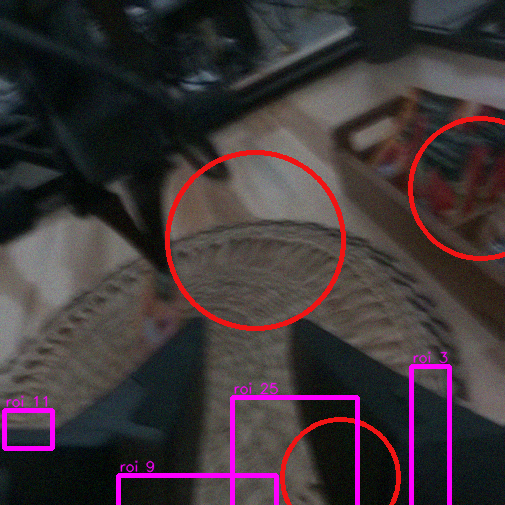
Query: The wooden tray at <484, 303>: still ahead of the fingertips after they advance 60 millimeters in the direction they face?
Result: yes
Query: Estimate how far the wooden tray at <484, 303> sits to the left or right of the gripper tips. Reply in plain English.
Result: From here, 140 millimeters right.
